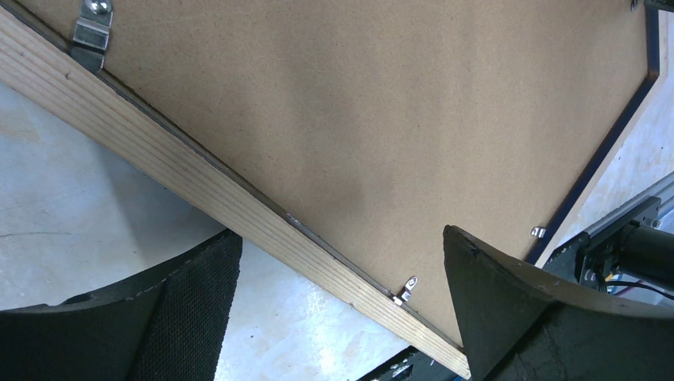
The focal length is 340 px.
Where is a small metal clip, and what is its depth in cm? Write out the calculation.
Location: (400, 298)
Edges: (395, 304), (417, 280)
Apparent size = √((417 − 395)² + (304 − 280)²) = 33 px
Actual size ≈ 2.1 cm
Depth = focal length × actual size / apparent size = 340 × 2.1 / 33 = 21.6 cm
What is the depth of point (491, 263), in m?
0.10
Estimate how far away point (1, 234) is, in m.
0.11
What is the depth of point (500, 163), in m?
0.23
